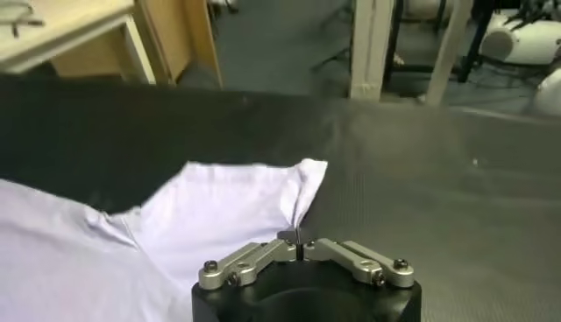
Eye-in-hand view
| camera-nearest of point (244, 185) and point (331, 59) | point (244, 185) |
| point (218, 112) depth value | 0.387 m |
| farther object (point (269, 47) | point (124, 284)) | point (269, 47) |
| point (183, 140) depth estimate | 0.349 m |
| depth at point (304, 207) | 0.259 m |
